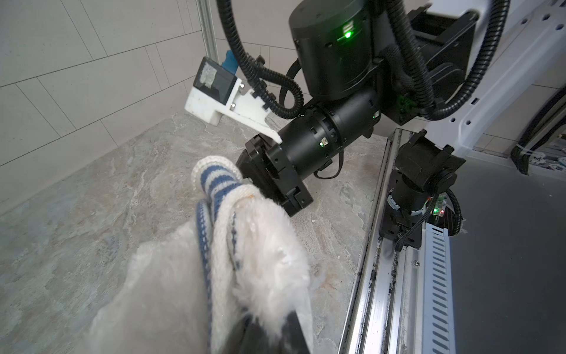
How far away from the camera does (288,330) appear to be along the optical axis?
2.61 inches

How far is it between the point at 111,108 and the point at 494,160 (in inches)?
42.39

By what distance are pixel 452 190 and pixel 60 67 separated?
0.96 metres

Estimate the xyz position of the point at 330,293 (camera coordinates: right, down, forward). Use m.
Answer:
(0.095, 0.161, 0.324)

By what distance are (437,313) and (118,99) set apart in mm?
870

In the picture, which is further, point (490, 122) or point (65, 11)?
point (65, 11)

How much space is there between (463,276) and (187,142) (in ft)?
2.29

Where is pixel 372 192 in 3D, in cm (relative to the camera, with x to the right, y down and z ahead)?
(23.6, 1.0, 46.6)

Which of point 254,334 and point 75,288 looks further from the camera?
point 75,288

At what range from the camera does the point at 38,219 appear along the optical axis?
425 mm

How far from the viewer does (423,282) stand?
33.0cm

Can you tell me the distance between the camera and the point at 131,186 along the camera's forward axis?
485mm

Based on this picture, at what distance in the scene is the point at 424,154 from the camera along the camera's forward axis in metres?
0.32

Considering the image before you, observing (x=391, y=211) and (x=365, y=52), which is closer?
(x=365, y=52)

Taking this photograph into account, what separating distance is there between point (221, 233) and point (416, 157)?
1.192 ft

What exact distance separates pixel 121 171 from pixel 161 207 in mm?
186

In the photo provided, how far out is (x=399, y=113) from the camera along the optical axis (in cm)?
18.9

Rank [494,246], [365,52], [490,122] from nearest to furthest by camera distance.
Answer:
1. [365,52]
2. [490,122]
3. [494,246]

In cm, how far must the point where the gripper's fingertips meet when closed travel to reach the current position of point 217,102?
15.5

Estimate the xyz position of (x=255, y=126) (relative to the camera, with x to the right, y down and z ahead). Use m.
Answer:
(-0.016, -0.053, 0.183)

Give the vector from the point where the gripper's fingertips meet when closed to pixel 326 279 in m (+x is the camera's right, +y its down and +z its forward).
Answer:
(0.092, 0.095, 0.244)

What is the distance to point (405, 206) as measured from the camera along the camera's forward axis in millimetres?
406

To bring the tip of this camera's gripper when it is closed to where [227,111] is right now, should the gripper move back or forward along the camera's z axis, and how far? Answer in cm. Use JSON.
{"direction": "forward", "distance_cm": 8.5}

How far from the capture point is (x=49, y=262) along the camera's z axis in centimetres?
36.2

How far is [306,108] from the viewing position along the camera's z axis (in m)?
0.20

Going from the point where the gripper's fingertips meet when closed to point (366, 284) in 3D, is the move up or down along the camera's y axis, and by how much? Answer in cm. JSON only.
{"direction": "down", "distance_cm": 10.0}

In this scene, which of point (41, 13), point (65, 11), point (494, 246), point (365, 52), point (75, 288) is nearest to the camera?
point (365, 52)
